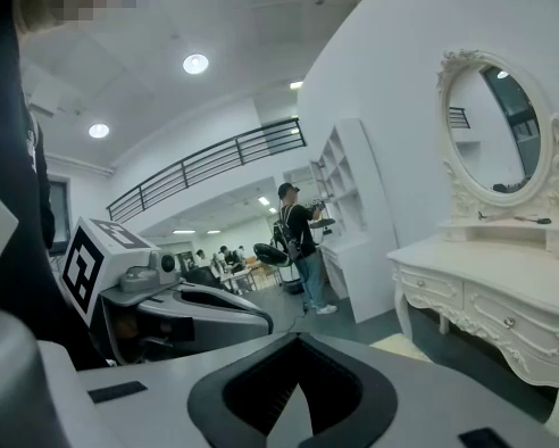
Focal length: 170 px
From the camera, how far is the spot at (258, 359)?
Answer: about 2.6 inches
Distance of the spot at (273, 359) from camera < 1.2 inches? (yes/no)
Answer: no
Say the depth of the spot at (405, 303).
Answer: about 29.8 inches
